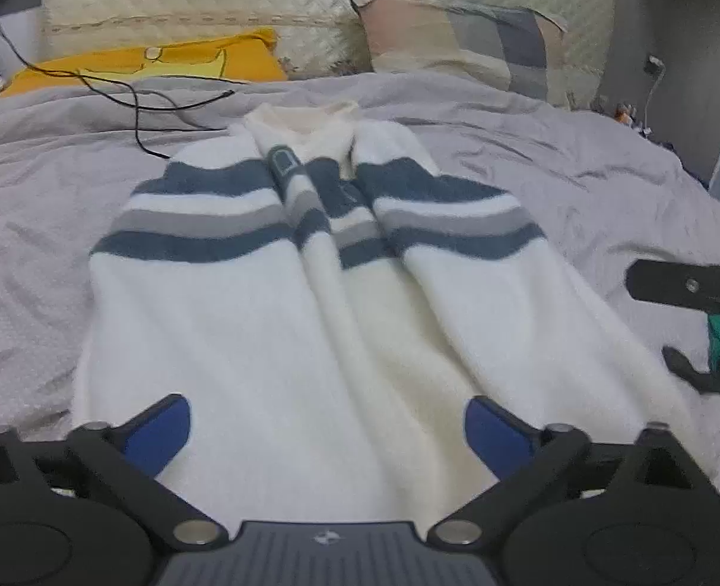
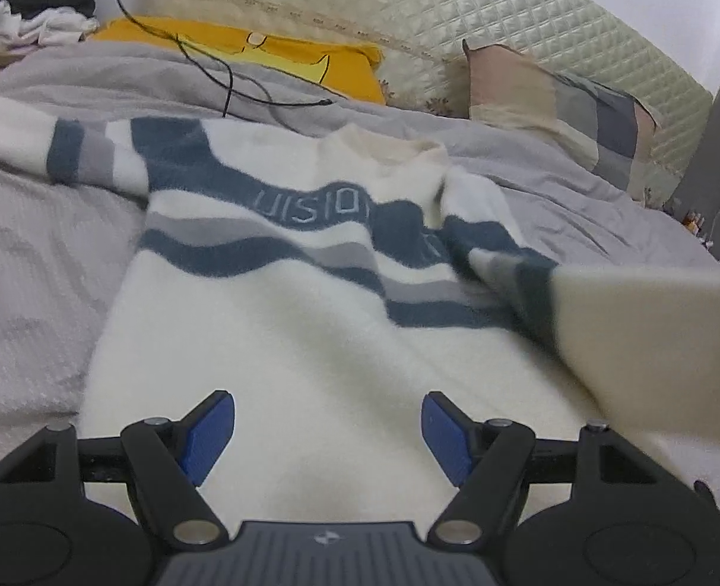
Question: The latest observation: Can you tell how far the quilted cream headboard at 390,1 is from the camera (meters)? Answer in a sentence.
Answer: Relative to the camera, the quilted cream headboard at 390,1 sits at a depth of 0.924 m.

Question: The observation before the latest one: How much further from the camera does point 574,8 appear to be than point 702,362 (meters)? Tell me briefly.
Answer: Depth-wise, point 574,8 exceeds point 702,362 by 0.799 m.

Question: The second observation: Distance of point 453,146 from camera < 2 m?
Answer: Yep

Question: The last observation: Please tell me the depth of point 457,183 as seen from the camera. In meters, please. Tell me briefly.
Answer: Point 457,183 sits 0.524 m from the camera.

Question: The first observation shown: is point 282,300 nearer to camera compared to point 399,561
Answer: Nope

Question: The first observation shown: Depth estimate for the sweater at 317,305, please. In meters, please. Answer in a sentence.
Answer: The distance between the lens and the sweater at 317,305 is 0.293 m.

